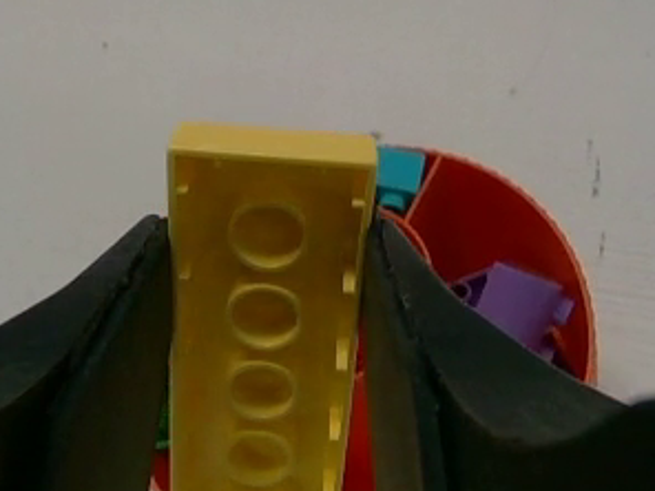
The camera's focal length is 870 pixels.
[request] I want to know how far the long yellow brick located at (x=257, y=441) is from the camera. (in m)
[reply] Roughly 0.159 m from the viewpoint.
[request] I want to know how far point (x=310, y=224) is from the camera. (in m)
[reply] Roughly 0.134 m from the viewpoint.
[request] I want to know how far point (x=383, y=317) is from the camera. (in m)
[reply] Roughly 0.109 m from the viewpoint.
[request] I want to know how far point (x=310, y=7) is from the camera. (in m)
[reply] Roughly 0.517 m from the viewpoint.
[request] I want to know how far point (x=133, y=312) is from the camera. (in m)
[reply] Roughly 0.108 m from the viewpoint.
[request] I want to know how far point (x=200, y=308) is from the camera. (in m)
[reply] Roughly 0.143 m from the viewpoint.
